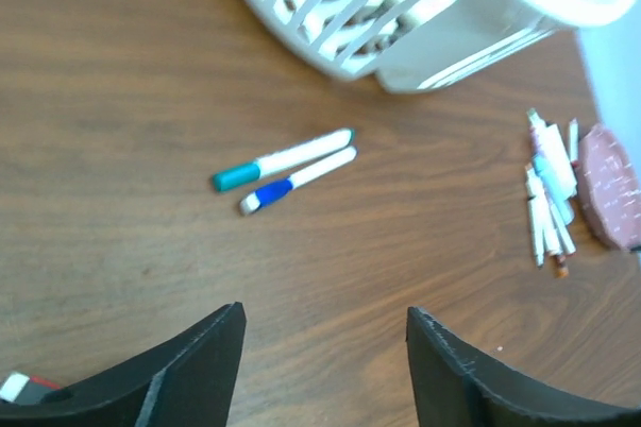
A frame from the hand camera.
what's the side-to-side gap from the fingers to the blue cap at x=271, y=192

4.0 cm to the left

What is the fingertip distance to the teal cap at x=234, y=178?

14.5 cm

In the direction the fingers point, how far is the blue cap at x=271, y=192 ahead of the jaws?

12.7 cm

